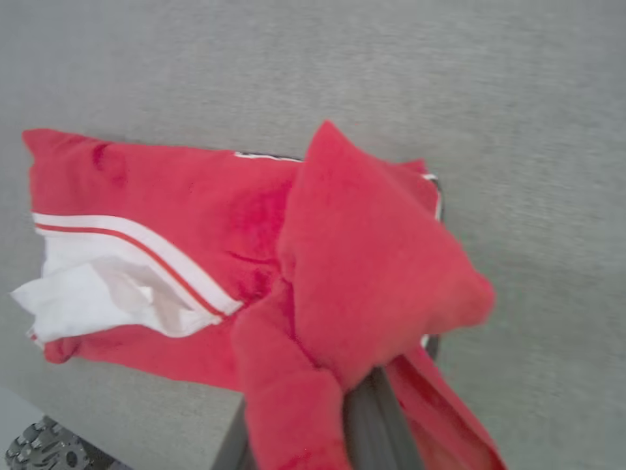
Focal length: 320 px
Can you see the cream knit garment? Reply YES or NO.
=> NO
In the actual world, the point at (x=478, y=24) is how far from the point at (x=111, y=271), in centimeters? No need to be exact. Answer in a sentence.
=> The point at (x=478, y=24) and the point at (x=111, y=271) sit about 25cm from each other.
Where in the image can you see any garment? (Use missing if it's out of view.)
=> (x=169, y=261)
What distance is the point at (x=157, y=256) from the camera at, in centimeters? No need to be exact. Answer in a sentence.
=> The distance from the camera to the point at (x=157, y=256) comes out to 18cm.
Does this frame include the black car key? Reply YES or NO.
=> NO
